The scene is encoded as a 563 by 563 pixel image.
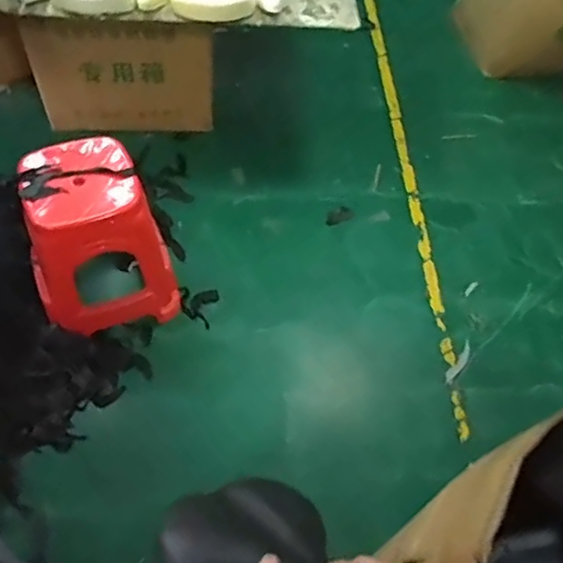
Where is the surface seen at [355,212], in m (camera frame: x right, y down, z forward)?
(0.271, -0.252, 2.083)

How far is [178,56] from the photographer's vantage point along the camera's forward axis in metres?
1.933

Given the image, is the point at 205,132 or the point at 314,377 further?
the point at 205,132

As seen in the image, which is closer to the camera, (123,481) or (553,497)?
(553,497)

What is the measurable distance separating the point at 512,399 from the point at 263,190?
1.091m

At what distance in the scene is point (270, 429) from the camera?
1634 mm

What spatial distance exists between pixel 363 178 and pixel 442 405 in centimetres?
90.4

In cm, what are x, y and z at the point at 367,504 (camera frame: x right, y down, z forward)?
(23.4, 60.7, 155.3)

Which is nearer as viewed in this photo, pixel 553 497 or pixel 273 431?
pixel 553 497

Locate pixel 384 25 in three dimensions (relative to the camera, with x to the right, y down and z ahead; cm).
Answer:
(48.5, -121.2, 268.6)

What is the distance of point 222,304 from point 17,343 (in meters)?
0.602

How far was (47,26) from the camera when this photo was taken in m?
1.767

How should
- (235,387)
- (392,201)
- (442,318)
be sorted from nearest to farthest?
(235,387) → (442,318) → (392,201)

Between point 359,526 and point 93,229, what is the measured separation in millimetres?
1049

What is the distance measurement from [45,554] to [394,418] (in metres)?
0.988

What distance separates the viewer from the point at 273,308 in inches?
72.25

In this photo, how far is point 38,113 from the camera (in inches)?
92.79

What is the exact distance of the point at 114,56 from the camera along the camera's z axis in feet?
6.192

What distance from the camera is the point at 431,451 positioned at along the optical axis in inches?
64.92

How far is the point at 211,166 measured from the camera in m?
2.104

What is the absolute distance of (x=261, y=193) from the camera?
2.077 m

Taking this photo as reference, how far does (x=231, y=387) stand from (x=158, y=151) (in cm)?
92.0

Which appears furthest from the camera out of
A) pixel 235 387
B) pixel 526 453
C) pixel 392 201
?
pixel 392 201
